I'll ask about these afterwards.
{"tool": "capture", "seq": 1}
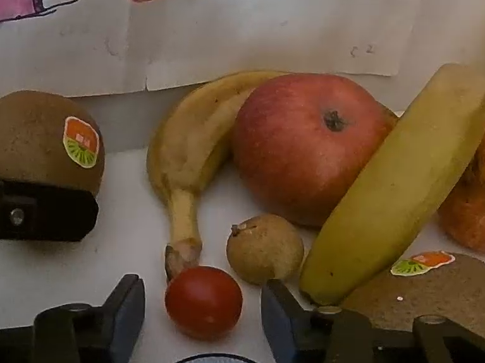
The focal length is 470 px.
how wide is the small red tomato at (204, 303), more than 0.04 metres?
No
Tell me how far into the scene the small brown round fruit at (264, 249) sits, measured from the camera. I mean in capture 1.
About 0.170 metres
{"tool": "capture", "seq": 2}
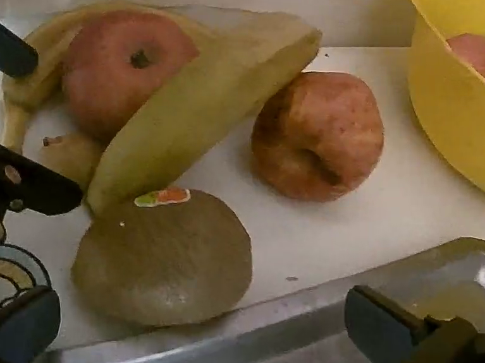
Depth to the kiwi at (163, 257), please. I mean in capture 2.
About 0.158 metres
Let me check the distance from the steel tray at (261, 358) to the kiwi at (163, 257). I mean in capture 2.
About 0.064 metres
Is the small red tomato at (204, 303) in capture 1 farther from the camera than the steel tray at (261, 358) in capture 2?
No
